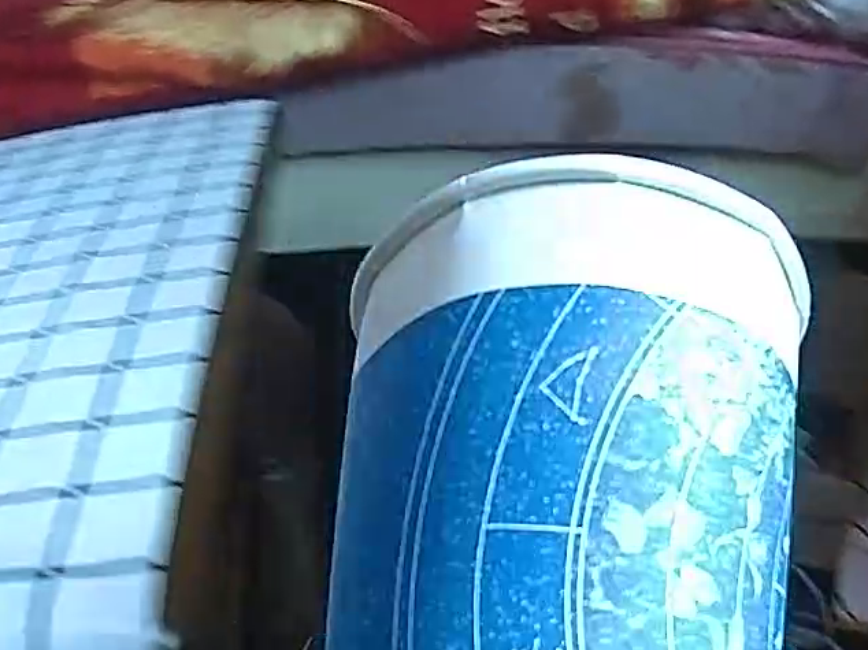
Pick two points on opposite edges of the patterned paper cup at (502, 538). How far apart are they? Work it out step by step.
Real size ≈ 5.2 cm
Opposite edges: (337, 526), (787, 561)
Apparent size = √((787 − 337)² + (561 − 526)²) = 451 px
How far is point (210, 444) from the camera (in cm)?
30.0
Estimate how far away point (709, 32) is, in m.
0.719
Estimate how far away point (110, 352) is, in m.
0.324
